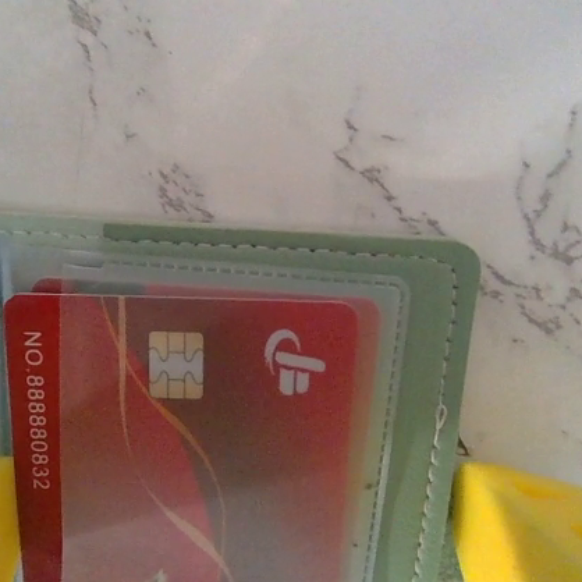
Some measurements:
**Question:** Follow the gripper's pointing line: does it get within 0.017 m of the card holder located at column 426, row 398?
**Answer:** no

